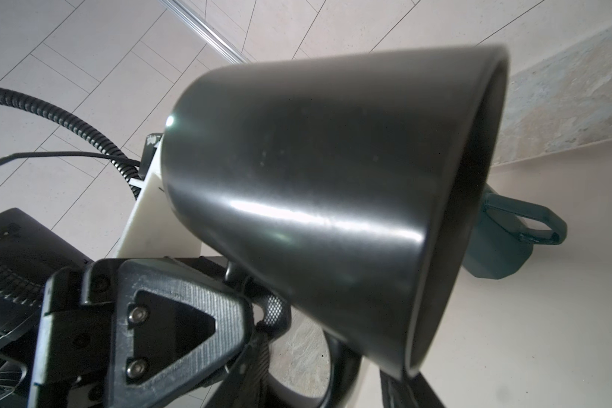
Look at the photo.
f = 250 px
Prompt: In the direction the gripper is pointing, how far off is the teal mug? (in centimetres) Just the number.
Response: 15.4

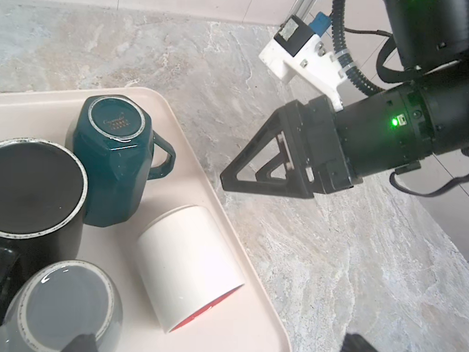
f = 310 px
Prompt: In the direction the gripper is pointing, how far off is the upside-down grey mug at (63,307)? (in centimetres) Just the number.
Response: 6.1

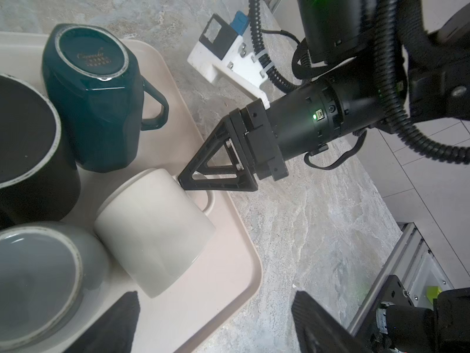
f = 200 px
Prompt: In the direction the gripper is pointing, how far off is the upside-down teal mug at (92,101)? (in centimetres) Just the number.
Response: 9.2

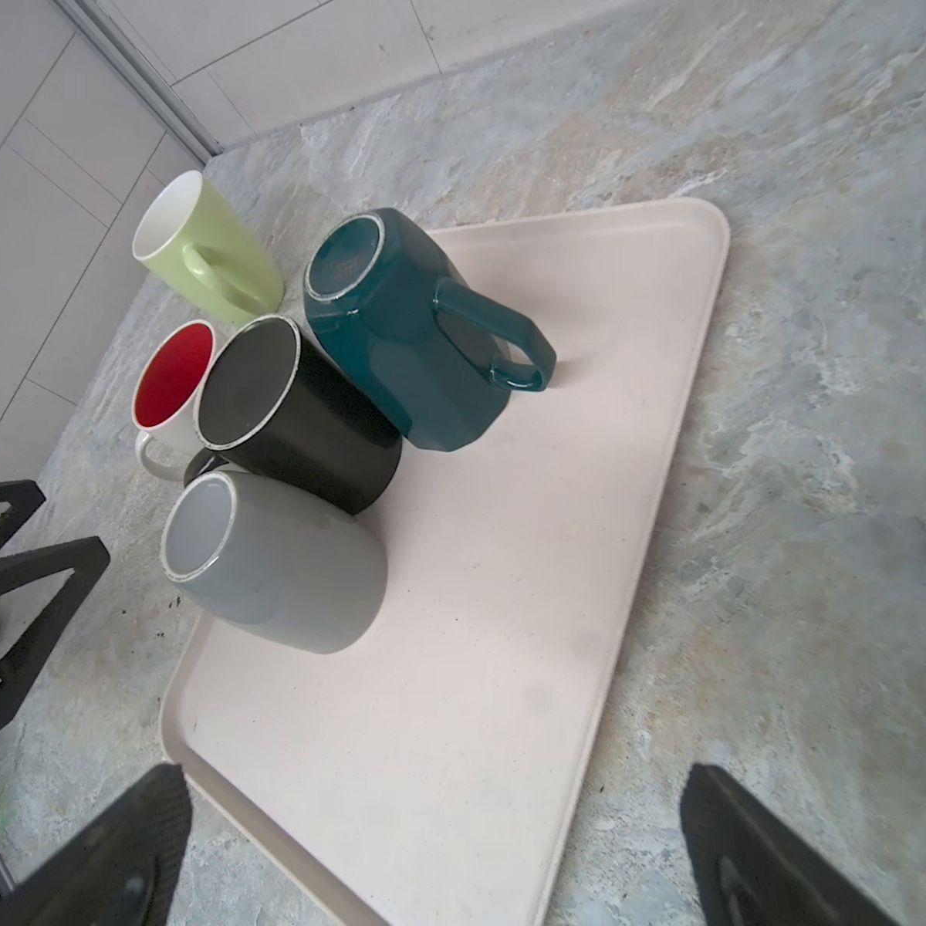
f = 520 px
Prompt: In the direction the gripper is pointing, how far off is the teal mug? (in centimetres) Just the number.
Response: 19.8

